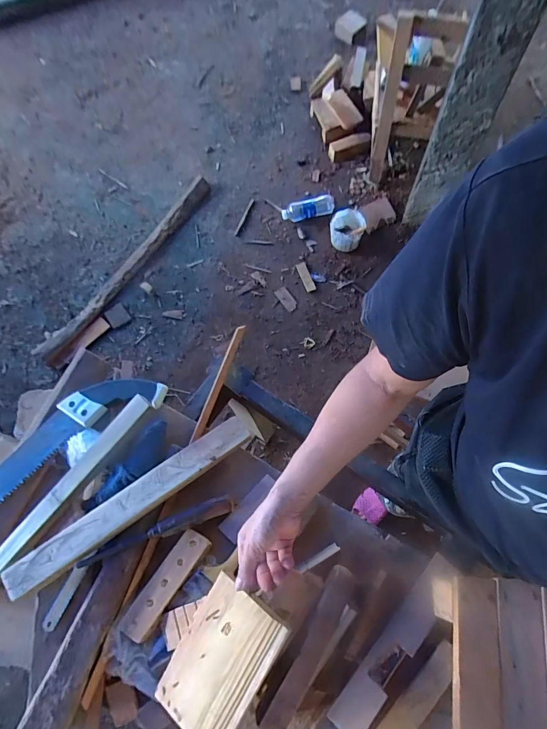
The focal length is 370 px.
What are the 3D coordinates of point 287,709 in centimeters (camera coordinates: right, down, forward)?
(1.8, 46.8, 42.9)

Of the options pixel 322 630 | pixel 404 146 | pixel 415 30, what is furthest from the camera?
pixel 404 146

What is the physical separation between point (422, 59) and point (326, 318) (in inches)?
33.79

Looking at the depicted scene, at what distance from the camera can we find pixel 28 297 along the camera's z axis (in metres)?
1.656

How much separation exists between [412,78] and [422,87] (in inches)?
2.04

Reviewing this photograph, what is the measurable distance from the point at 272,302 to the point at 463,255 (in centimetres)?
132.4

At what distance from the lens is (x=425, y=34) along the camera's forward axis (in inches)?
49.23

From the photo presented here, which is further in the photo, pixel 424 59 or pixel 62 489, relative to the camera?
pixel 424 59

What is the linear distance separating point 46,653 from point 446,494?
59.7 cm

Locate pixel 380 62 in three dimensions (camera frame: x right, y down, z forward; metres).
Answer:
(0.437, -1.125, 1.587)

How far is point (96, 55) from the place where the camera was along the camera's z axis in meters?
2.230

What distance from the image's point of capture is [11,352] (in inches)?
61.92

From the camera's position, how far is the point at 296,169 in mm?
1730

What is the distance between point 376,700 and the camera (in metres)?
0.424

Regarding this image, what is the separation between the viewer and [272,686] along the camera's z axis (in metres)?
0.442

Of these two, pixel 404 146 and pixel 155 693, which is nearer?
pixel 155 693

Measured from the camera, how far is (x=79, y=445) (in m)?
0.631

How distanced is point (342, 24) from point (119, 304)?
1720mm

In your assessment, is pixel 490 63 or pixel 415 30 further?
pixel 415 30

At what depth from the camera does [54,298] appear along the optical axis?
1.635 metres

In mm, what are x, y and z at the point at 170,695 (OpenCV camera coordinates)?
(-138, 452, 457)

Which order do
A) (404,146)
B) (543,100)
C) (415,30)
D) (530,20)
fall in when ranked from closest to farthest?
1. (530,20)
2. (415,30)
3. (404,146)
4. (543,100)

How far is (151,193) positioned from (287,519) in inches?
65.53
